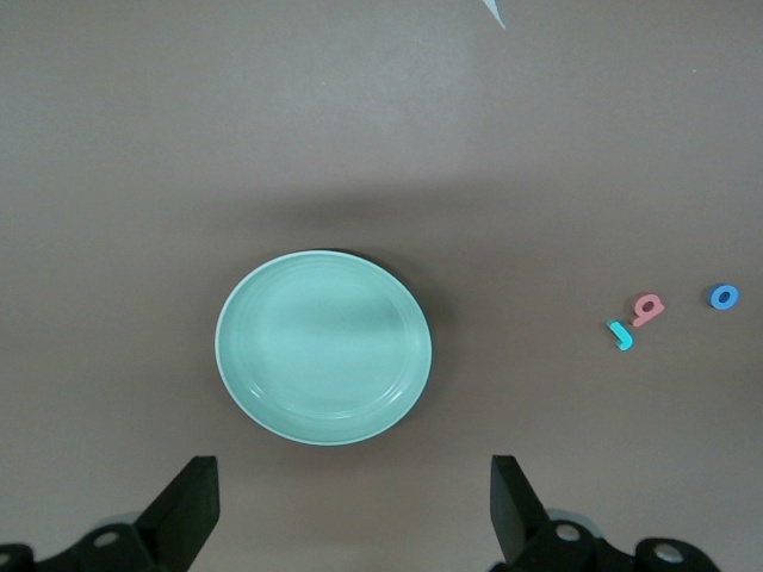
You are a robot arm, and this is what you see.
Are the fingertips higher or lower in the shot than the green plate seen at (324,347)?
Lower.

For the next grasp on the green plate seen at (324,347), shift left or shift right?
Left.

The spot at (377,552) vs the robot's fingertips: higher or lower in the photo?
Lower.

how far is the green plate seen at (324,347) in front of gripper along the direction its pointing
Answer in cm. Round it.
Roughly 28 cm.

